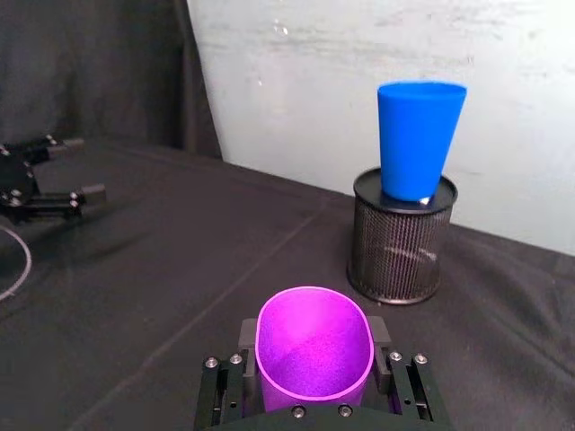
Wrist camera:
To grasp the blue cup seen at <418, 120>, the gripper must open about 49 mm.
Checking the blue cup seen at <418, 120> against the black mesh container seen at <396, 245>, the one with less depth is the blue cup.
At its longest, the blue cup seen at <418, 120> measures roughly 94 mm.
